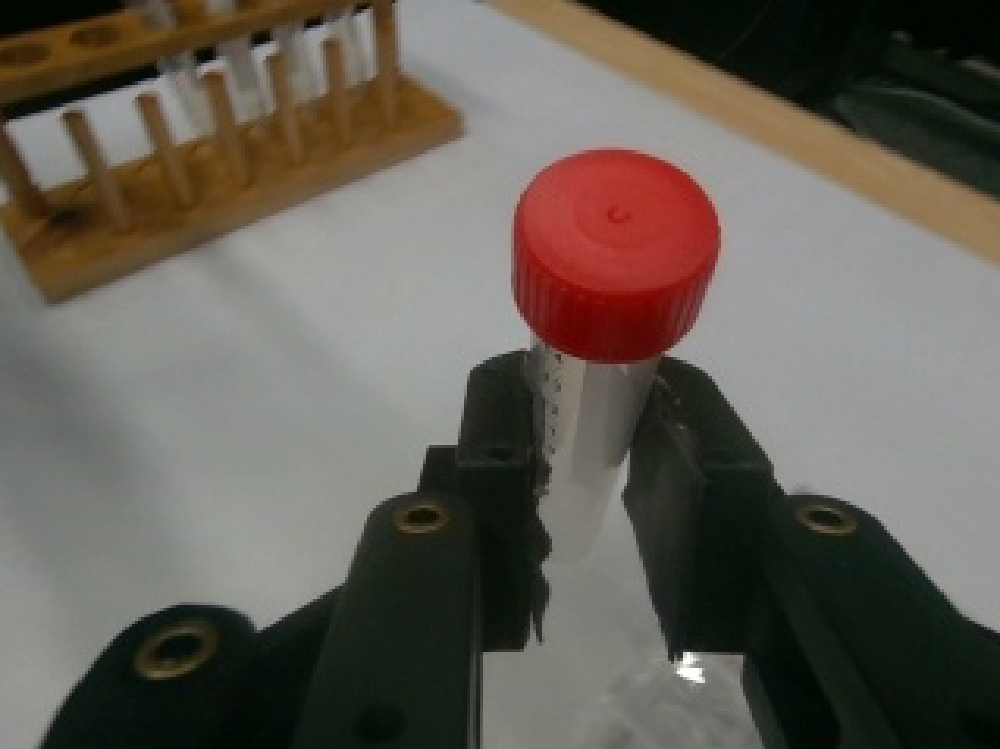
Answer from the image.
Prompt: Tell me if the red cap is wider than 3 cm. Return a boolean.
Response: False

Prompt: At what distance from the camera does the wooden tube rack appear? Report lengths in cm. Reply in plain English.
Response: Close to 32.3 cm.

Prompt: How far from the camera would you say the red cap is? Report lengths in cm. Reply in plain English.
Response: About 5.4 cm.

